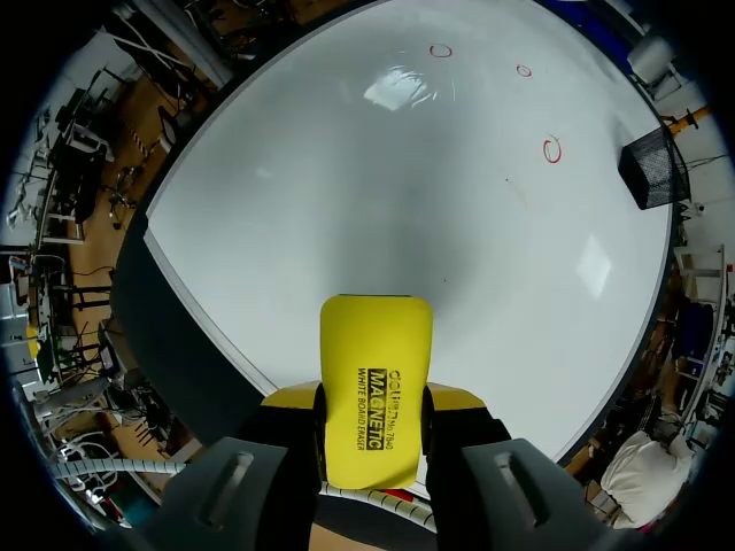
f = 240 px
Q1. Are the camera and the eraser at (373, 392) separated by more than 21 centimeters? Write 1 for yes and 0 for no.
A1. 0

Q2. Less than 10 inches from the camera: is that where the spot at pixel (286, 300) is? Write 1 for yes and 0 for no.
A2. 1

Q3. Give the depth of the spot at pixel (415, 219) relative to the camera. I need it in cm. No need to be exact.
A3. Approximately 18 centimeters

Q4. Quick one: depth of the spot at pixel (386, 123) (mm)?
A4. Approximately 176 millimeters

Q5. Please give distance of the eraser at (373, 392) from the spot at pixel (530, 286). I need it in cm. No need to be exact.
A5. Approximately 16 centimeters

